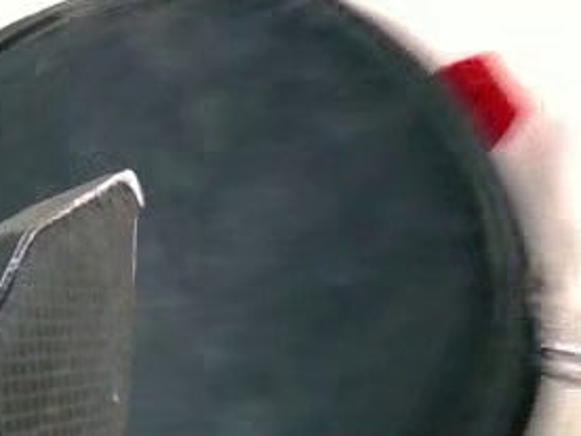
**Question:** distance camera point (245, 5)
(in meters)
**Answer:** 0.231m

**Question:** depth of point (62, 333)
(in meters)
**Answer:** 0.081m

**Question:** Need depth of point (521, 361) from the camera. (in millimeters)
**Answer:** 204mm

